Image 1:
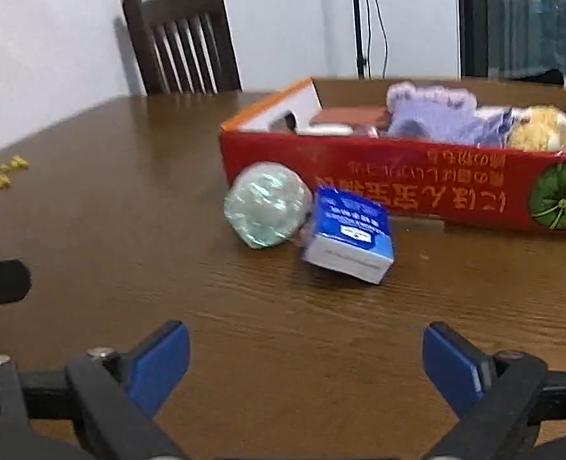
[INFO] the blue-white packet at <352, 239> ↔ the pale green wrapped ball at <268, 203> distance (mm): 75
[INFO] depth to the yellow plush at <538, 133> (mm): 378
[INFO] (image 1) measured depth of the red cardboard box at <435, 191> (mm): 346
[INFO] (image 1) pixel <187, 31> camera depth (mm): 1148
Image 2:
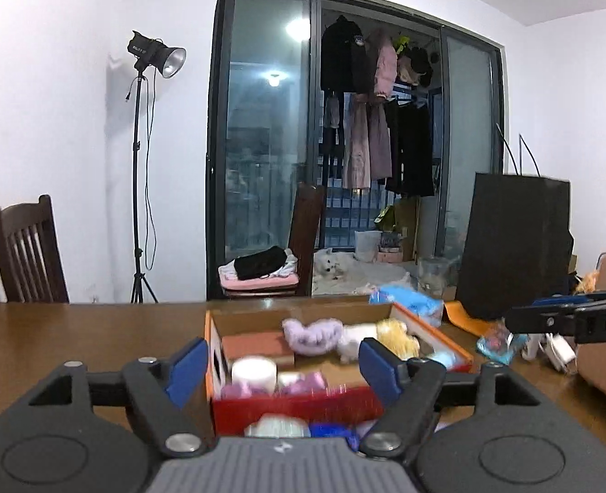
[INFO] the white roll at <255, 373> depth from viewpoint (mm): 415
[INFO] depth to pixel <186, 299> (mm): 1937
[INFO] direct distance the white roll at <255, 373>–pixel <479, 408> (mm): 383
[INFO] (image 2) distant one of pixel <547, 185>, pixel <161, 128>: pixel <161, 128>
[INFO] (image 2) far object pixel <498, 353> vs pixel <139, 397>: pixel <498, 353>
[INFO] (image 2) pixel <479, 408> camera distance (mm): 67
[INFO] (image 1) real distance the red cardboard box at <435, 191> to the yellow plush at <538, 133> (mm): 131
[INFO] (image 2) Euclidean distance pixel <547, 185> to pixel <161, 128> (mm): 1798
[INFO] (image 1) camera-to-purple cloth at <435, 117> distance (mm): 435
